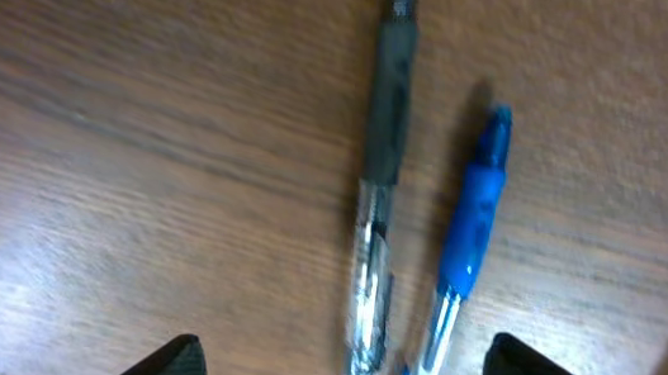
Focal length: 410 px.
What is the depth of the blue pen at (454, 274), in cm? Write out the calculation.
Real size ≈ 1.1 cm
Edges: (439, 270), (474, 281)
Size in the image = √((474 - 439)² + (281 - 270)²) = 37 px
Depth = focal length × real size / size in the image = 410 × 1.1 / 37 = 12.2 cm
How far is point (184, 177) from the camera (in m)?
0.12
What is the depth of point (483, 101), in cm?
11.6
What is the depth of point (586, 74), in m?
0.11
